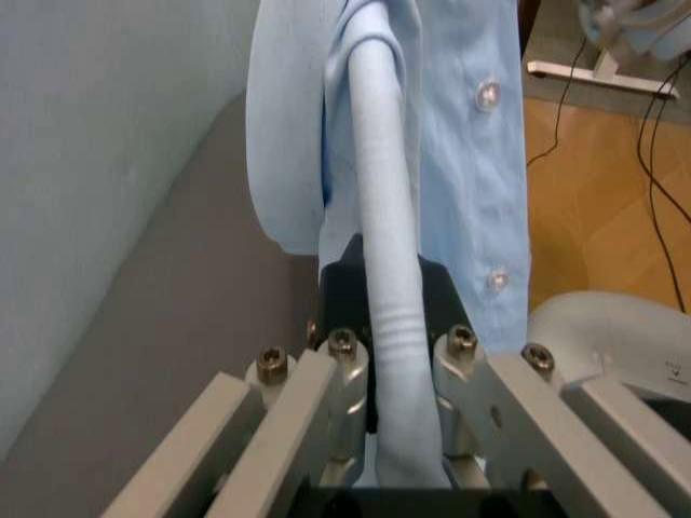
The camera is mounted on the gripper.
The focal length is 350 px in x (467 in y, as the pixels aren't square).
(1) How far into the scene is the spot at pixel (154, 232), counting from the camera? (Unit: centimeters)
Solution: 59.2
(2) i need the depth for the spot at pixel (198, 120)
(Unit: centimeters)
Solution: 70.0
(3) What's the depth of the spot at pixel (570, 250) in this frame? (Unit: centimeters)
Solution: 104.5
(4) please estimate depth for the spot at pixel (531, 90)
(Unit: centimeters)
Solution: 141.9
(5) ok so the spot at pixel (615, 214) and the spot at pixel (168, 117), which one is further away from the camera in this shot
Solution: spot at pixel (615, 214)
